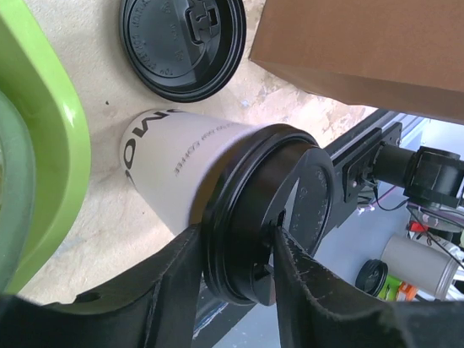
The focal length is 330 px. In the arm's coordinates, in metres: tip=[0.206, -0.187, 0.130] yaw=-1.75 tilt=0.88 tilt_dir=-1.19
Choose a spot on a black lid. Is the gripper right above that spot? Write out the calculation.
Black lid: at (184, 25)
Where the gripper would land: (134, 171)
Error right in the picture ≈ 0.059 m
Error up in the picture ≈ 0.086 m
Picture right, in the arm's axes = (cos(yaw), sin(yaw)) = (cos(-1.75), sin(-1.75)) = (-0.178, -0.984)
Picture up, in the arm's axes = (-sin(yaw), cos(yaw)) = (0.984, -0.178)
Move = error right · picture right + error up · picture up = 0.059 · (-0.178, -0.984) + 0.086 · (0.984, -0.178) = (0.074, -0.073) m
Target = tip + move = (0.206, -0.187) + (0.074, -0.073) = (0.280, -0.260) m
Distance to move = √(0.074² + (-0.073)²) = 0.104 m
Lined up (within 0.02 m)? 0.104 ≥ 0.02, so no
